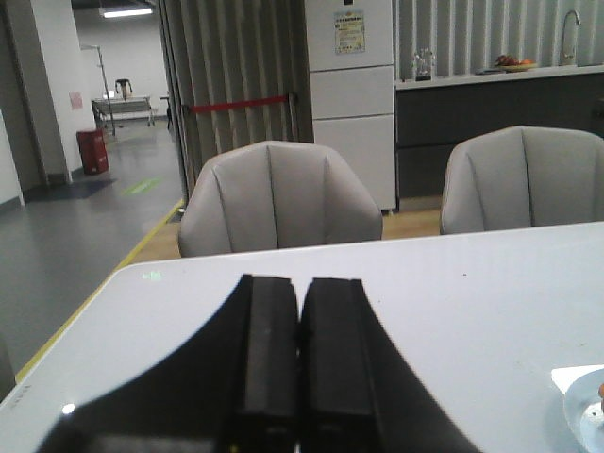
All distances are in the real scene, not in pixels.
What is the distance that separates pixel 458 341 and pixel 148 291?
0.518 metres

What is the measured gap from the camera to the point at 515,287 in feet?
2.330

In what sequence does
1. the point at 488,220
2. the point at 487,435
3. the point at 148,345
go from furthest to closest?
the point at 488,220, the point at 148,345, the point at 487,435

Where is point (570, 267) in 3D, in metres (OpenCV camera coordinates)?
(0.434, 0.100, 0.757)

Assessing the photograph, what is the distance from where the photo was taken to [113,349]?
0.638 metres

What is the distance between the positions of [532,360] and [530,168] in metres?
0.694

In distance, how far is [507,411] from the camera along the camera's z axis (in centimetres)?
46.2

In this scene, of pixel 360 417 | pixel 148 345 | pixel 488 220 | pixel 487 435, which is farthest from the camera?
pixel 488 220

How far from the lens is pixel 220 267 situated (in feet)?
2.914

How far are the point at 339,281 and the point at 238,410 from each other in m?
0.047

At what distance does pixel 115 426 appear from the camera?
0.198ft

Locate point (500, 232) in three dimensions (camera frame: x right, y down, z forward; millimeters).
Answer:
(396, 54, 932)

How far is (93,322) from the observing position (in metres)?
0.719

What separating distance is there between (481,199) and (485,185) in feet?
0.115

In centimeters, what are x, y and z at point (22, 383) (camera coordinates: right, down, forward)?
(-34.9, 22.1, 57.9)

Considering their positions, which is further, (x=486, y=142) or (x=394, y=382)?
(x=486, y=142)

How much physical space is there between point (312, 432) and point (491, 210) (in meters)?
1.113

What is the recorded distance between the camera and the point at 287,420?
0.072 meters

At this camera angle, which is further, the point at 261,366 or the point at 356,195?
the point at 356,195

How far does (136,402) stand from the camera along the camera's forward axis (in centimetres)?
6.6

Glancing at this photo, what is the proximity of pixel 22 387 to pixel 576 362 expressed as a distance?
2.153ft

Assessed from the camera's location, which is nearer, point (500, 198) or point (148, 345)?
point (148, 345)

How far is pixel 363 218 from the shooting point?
44.28 inches
